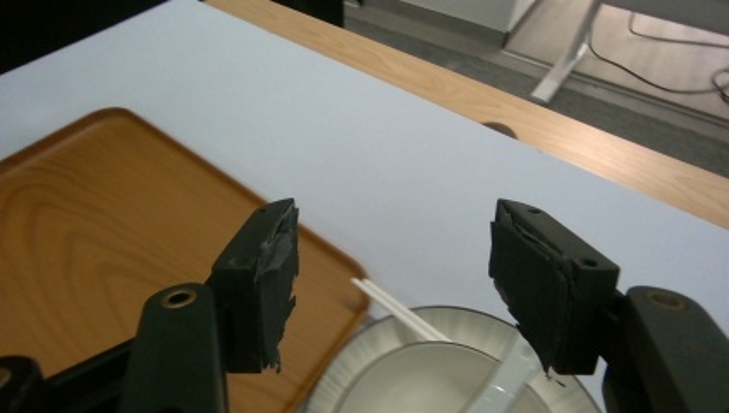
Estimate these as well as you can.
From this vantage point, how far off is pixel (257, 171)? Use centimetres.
37.2
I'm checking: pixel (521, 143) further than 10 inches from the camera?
Yes
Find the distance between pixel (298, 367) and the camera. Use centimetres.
25.8
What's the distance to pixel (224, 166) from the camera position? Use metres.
0.376
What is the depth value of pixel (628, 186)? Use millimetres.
391
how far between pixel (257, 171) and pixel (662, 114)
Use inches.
65.4
